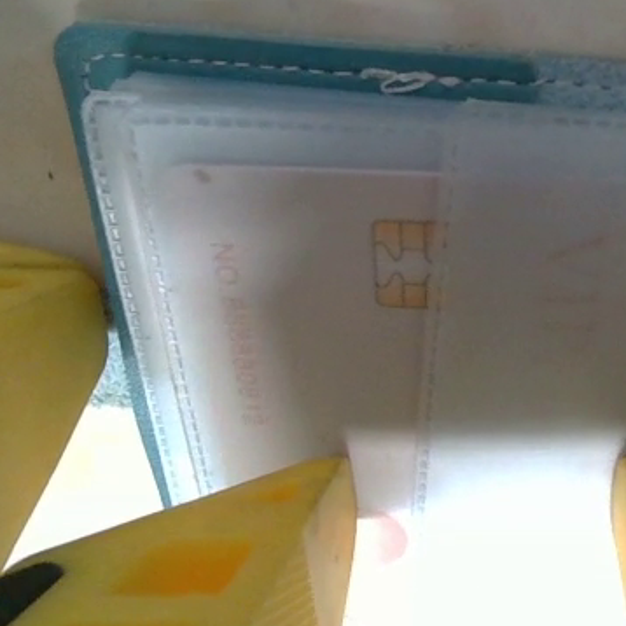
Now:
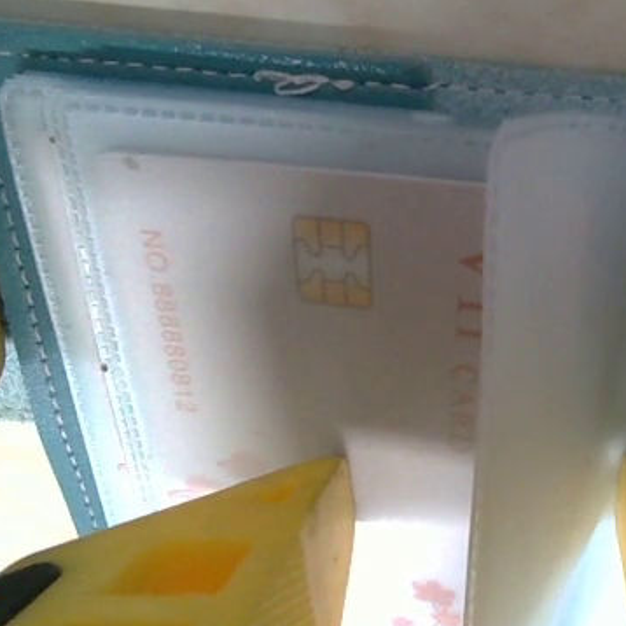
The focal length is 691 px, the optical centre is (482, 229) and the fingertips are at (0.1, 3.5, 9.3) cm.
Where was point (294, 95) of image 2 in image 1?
[399, 93]
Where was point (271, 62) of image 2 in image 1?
[378, 60]
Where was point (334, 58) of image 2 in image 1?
[441, 56]
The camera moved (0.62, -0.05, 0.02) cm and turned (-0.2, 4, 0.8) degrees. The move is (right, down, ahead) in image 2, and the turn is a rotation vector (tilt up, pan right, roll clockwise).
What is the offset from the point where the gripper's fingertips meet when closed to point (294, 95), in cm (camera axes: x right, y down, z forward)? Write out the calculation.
In image 1: (399, 93)
Lens distortion: small
Corrected for the turn = (399, 93) rotated by (0.2, -4, -0.8) degrees = (348, 91)
Shift in x = 348 - 294 = 54 px
Pixels from centre = 348 - 482 = -134 px
Depth = (focal length × move right - pixels from centre × move ahead) / shift = (691 × 0.62 - (-134) × 0.02) / 54 = (428.42 - (-2.68)) / 54 = 431.1 / 54 = 8.0 cm
Right of the camera = (x - centre x) × depth / focal length = (294 - 482) × 8.0 / 691 = -2.2 cm
Down from the camera = (y - centre y) × depth / focal length = (95 - 229) × 8.0 / 691 = -1.6 cm
From the fingertips = (right, down, depth) - fingertips = (-2.2, -1.6, 8.0) - (0.1, 3.5, 9.3) = (-2.3, -5.1, -1.3) cm
Between the fingers? no
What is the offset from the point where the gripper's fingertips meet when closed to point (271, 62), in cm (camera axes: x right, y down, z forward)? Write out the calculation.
In image 1: (378, 60)
Lens distortion: small
Corrected for the turn = (378, 60) rotated by (0.2, -4, -0.8) degrees = (326, 57)
Shift in x = 326 - 271 = 55 px
Pixels from centre = 326 - 482 = -156 px
Depth = (focal length × move right - pixels from centre × move ahead) / shift = (691 × 0.62 - (-156) × 0.02) / 55 = (428.42 - (-3.12)) / 55 = 431.54 / 55 = 7.8 cm
Right of the camera = (x - centre x) × depth / focal length = (271 - 482) × 7.8 / 691 = -2.4 cm
Down from the camera = (y - centre y) × depth / focal length = (62 - 229) × 7.8 / 691 = -1.9 cm
From the fingertips = (right, down, depth) - fingertips = (-2.4, -1.9, 7.8) - (0.1, 3.5, 9.3) = (-2.5, -5.4, -1.5) cm
Between the fingers? no
